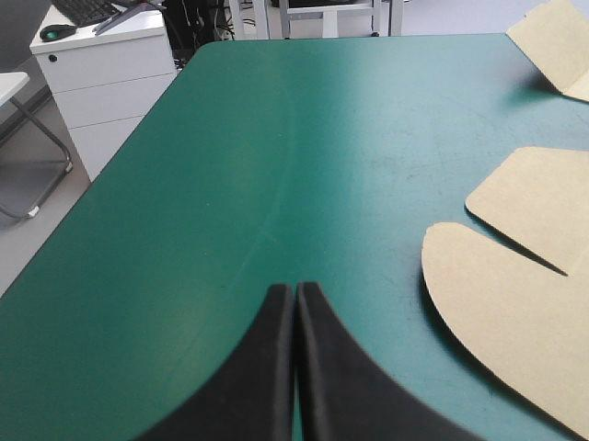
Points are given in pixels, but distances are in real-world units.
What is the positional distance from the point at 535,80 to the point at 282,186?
13.82 inches

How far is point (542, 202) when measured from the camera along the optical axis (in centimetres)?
38.7

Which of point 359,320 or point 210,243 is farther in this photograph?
point 210,243

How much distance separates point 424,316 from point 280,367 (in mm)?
254

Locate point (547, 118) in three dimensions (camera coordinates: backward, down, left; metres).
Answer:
(-0.487, -0.084, -0.271)

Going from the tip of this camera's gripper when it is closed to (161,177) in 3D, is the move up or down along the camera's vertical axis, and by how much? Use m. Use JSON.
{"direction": "up", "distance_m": 0.052}

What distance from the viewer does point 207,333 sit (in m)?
0.31

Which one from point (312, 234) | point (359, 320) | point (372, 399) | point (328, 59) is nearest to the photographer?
point (372, 399)

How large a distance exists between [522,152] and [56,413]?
0.44 meters

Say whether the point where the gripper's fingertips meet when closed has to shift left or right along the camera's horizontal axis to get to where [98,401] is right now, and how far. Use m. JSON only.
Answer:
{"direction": "left", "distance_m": 0.119}

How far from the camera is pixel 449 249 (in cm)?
35.3

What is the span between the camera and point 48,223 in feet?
5.65

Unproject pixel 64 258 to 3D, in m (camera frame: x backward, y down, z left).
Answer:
(-0.381, 0.051, 0.188)

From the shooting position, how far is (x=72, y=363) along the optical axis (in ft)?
1.00

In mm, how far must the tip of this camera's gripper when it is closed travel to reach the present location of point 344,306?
209

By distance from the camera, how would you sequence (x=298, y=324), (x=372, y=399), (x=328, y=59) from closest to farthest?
(x=372, y=399), (x=298, y=324), (x=328, y=59)

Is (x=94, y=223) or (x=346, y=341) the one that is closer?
(x=346, y=341)

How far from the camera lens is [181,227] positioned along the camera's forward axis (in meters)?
0.40

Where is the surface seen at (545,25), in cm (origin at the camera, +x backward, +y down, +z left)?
(-54.3, -20.4, -30.0)

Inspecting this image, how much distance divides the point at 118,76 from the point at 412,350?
142.3cm

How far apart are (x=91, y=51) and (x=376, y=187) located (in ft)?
4.19

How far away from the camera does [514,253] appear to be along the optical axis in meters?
0.34

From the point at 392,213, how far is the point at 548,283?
0.12m

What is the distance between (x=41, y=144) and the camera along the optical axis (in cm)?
215.2

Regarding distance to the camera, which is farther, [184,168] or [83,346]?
[184,168]

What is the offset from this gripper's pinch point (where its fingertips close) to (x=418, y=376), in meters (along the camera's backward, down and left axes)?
(-0.158, 0.077, -0.075)

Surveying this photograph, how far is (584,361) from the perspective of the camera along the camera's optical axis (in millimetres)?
276
